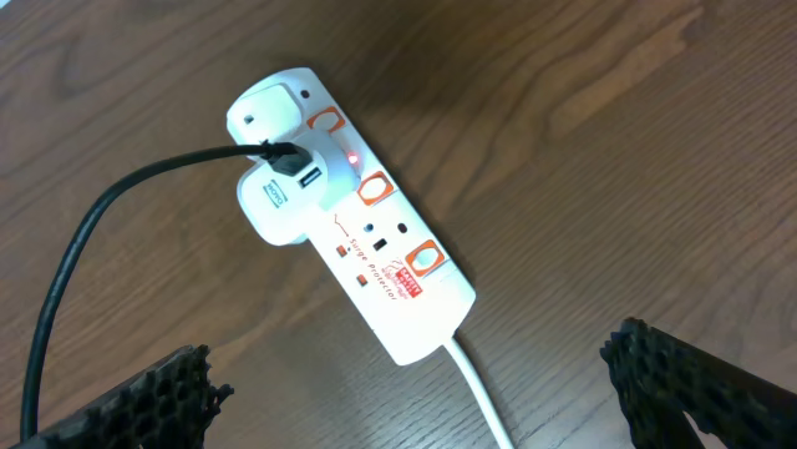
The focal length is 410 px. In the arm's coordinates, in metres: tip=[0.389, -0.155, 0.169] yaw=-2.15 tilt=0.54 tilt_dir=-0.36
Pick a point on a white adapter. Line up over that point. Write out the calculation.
White adapter: at (336, 203)
Where the gripper would land: (428, 305)
Gap right in the picture ≈ -0.053 m
Gap up in the picture ≈ 0.060 m
Picture right, in the arm's axes = (cos(yaw), sin(yaw)) = (cos(-2.15), sin(-2.15)) = (-0.547, -0.837)
Picture up, in the arm's axes = (-sin(yaw), cos(yaw)) = (0.837, -0.547)
Move = gap right × picture right + gap up × picture up = -0.053 × (-0.547, -0.837) + 0.060 × (0.837, -0.547) = (0.079, 0.012) m
New position = tip + move = (0.389, -0.155) + (0.079, 0.012) = (0.468, -0.143) m
Length of the move = √(0.079² + 0.012²) = 0.080 m
Lined up to begin with (within 0.02 m)? 0.080 ≥ 0.02, so no
